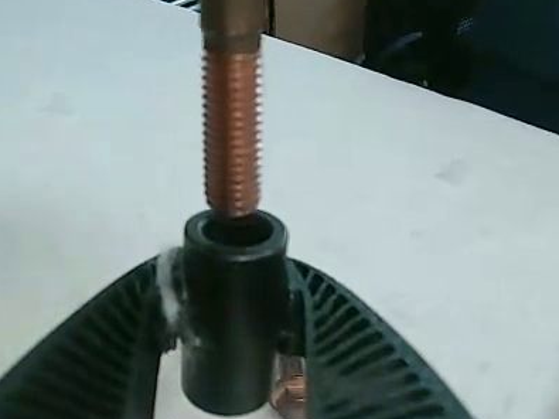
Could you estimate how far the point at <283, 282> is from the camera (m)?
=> about 0.120 m
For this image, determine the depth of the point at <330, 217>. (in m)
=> about 0.318 m
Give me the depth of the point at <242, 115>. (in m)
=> about 0.109 m
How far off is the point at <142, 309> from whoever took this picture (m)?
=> about 0.113 m
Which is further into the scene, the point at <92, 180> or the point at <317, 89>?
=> the point at <317, 89>
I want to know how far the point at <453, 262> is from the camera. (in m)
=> about 0.304 m
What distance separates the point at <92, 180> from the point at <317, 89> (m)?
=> about 0.162 m
